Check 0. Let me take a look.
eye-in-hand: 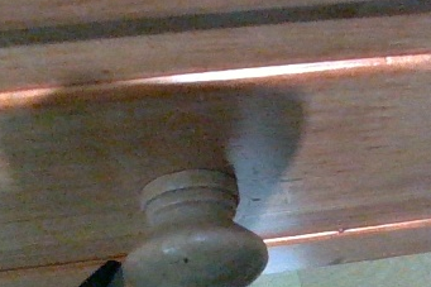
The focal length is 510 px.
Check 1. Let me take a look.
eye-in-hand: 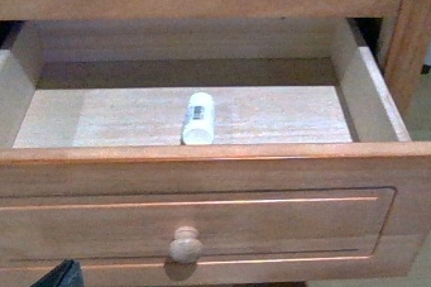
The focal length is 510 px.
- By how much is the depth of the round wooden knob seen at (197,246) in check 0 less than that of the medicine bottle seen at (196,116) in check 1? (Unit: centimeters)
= 37.6
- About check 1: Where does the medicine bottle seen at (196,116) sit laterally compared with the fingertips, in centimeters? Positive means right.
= -4.5
